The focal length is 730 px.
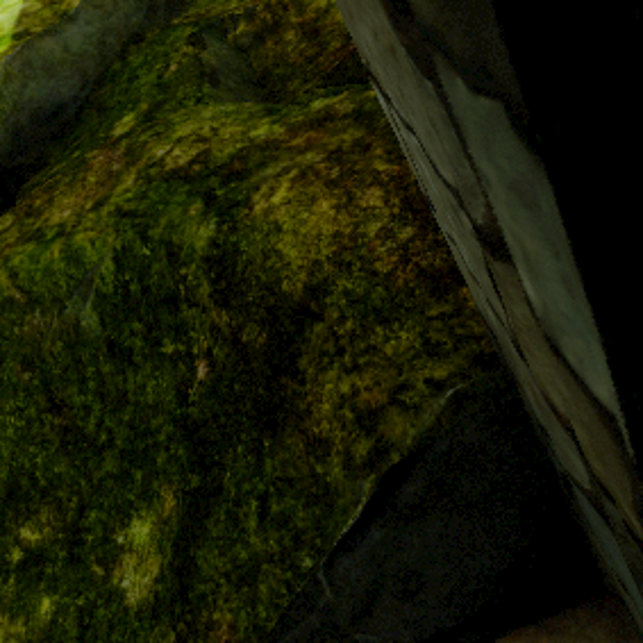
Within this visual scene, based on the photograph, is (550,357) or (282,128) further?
(282,128)

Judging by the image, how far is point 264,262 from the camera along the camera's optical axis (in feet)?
7.94

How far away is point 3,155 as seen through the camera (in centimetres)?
483

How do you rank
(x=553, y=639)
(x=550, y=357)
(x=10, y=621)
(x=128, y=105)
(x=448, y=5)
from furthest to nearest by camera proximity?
(x=128, y=105), (x=10, y=621), (x=553, y=639), (x=550, y=357), (x=448, y=5)

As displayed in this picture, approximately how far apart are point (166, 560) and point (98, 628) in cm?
30

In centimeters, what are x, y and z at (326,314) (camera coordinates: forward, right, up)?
(218, 0, 3)

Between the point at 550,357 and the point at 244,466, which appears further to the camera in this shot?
the point at 244,466

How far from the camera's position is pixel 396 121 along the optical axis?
1.26 meters

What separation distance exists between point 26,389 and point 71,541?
641 mm

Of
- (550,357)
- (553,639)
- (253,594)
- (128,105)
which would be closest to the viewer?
(550,357)

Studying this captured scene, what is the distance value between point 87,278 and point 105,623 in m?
1.24

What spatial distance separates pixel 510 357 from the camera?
1.52 m

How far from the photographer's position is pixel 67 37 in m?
5.07

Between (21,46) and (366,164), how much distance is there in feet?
11.9

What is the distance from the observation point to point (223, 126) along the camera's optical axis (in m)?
3.21

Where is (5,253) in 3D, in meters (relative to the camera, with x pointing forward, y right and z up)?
(3.14, -1.44, 0.31)

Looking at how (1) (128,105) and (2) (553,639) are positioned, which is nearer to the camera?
(2) (553,639)

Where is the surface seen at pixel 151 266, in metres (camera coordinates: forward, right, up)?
(2.75, -0.66, 0.22)

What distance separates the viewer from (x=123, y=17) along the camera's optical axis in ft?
17.4

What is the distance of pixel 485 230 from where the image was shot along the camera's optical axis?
900 mm

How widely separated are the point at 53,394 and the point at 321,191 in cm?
132

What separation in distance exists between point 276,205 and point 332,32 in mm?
2424

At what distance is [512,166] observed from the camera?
1.83ft
